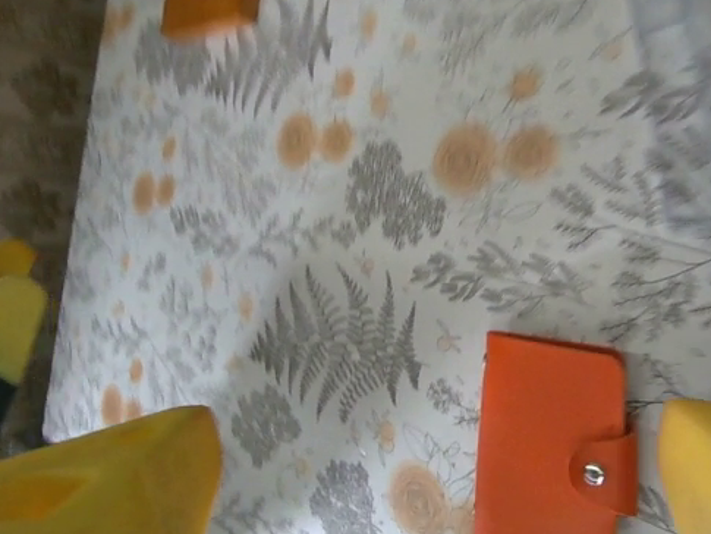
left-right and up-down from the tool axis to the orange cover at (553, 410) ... Right by 2 in and down by 5 in.
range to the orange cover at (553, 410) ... 10 in.
